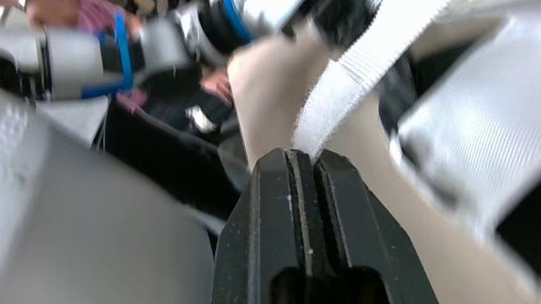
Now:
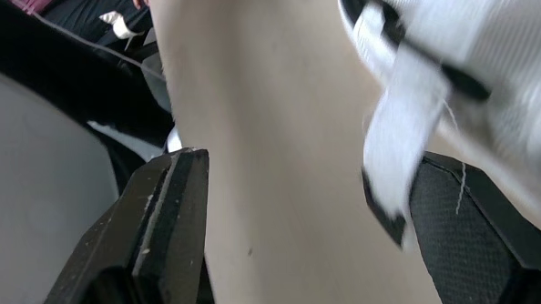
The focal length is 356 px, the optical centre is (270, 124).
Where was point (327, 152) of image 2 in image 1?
hidden
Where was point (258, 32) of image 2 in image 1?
hidden
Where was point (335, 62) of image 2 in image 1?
[381, 158]
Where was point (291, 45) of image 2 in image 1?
[348, 144]
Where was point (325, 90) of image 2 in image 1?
[374, 179]
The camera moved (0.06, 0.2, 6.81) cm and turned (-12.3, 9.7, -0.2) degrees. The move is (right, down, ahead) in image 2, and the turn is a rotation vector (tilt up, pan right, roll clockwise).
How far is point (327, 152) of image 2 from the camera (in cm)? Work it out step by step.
Match in image 1: hidden, so can't triangulate
Depth ≈ 15.7 cm
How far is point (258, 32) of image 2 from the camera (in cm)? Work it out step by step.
Match in image 1: hidden, so can't triangulate
Depth ≈ 21.2 cm
